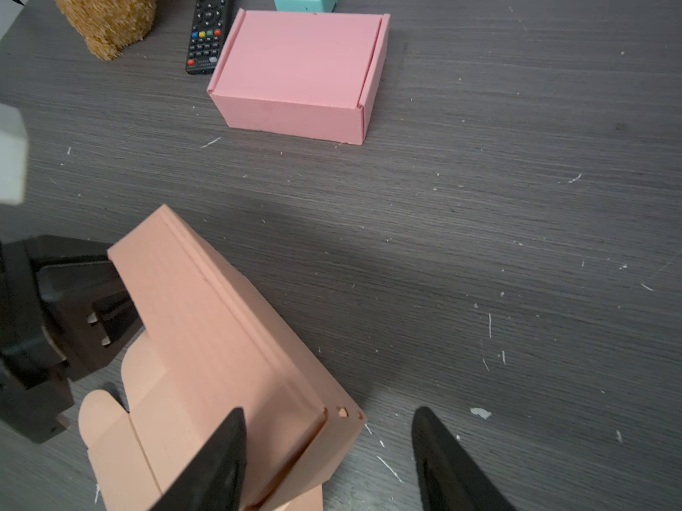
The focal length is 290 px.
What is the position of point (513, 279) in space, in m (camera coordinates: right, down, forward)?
(0.131, 0.017, 0.224)

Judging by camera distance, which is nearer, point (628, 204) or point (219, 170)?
point (628, 204)

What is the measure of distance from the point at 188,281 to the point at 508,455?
22.2 cm

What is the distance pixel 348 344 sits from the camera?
0.23 m

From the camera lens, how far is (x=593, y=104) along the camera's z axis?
0.26 metres

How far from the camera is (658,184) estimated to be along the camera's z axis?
0.759ft

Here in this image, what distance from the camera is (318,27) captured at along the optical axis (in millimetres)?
273

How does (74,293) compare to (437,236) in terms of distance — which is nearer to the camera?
(74,293)

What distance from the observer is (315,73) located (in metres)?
0.26

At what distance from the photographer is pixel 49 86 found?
1.225 feet

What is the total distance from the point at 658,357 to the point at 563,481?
100 mm

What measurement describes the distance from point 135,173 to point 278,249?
0.19 metres

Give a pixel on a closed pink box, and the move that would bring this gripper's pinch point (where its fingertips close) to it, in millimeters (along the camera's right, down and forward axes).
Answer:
(303, 75), offset (-30, -204, 166)

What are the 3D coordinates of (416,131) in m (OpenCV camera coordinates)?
(0.070, -0.109, 0.275)

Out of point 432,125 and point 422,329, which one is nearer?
point 422,329

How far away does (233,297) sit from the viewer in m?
0.13

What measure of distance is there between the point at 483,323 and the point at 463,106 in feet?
0.62

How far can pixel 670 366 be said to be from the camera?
0.641ft
